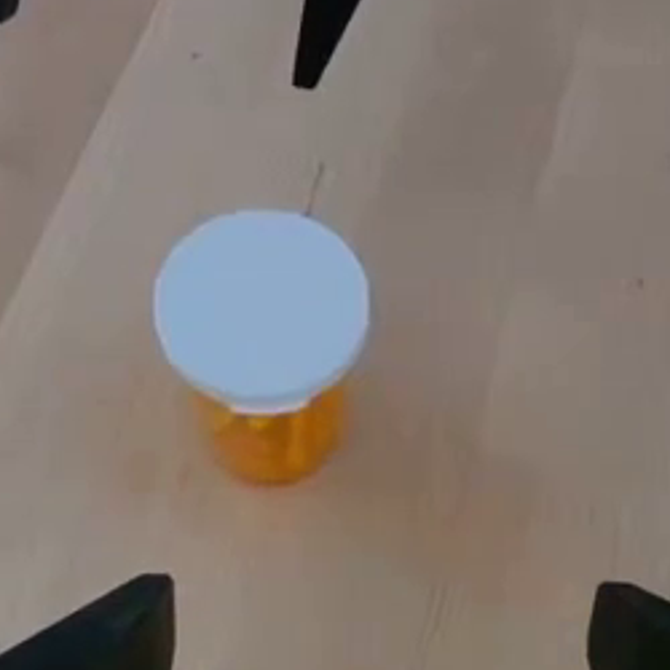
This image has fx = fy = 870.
Quick one: is the orange bottle under 0.8 inches wide? Yes or no?
No.
Looking at this photo, what's the depth of the orange bottle in inches?
7 inches.
